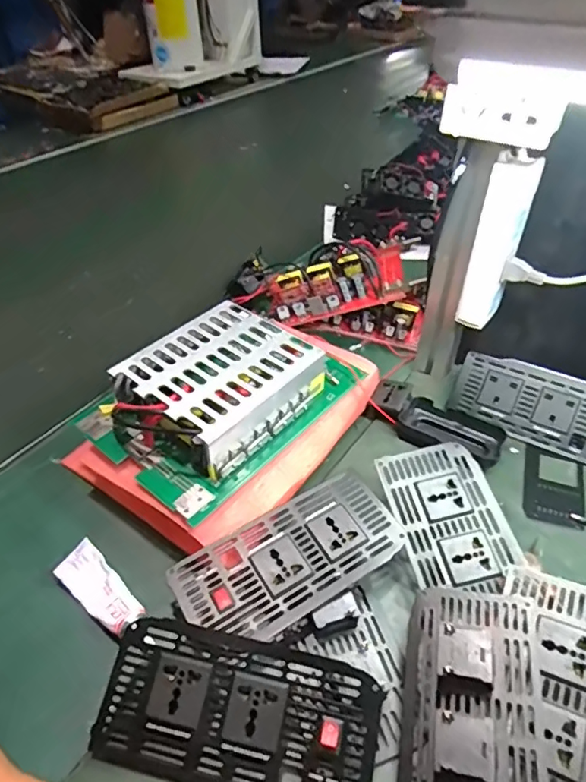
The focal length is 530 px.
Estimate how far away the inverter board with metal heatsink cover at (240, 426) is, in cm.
53.3
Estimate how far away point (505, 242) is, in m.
0.518
